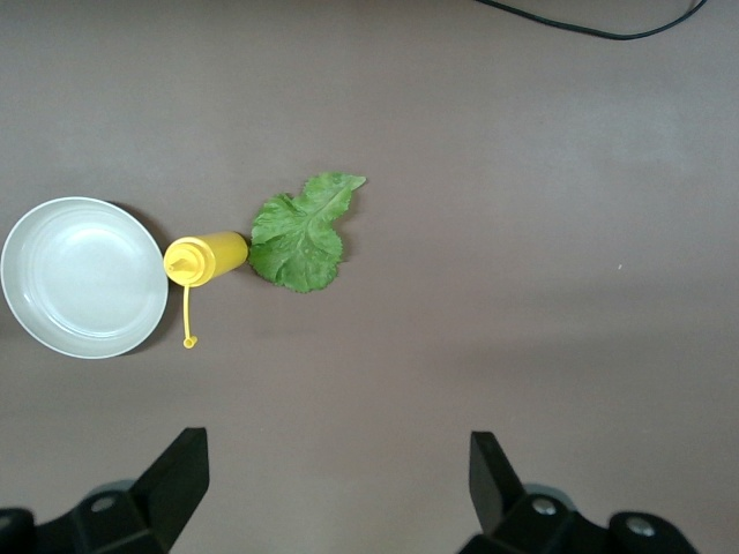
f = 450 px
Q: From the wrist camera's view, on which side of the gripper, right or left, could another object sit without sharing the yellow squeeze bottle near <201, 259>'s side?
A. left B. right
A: B
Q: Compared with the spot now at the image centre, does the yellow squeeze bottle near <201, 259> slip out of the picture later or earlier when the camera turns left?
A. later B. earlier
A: A
